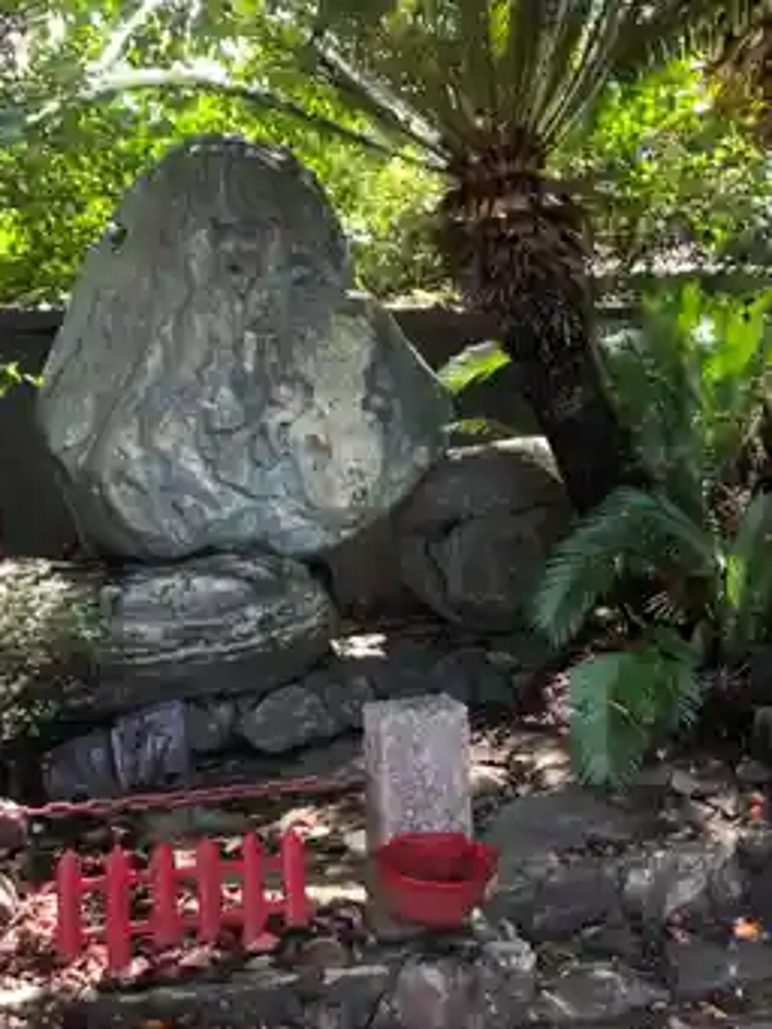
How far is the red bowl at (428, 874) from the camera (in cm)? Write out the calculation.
Opposite edges: (375, 872), (495, 872)
Real span: about 35.6 cm
Apparent span = 495 - 375 = 120 px
Focal length: about 1390 px
Depth = focal length * real span / apparent span = 1390 * 35.6 / 120 = 412.4 cm
